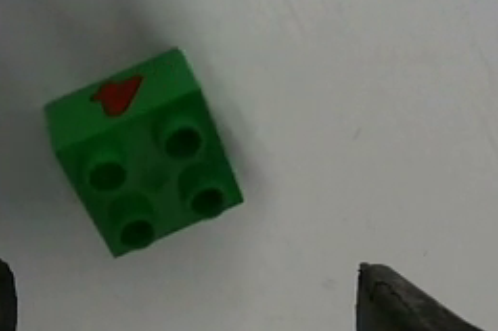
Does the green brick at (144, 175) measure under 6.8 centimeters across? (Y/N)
Y
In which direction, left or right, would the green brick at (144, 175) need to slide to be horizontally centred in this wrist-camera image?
right
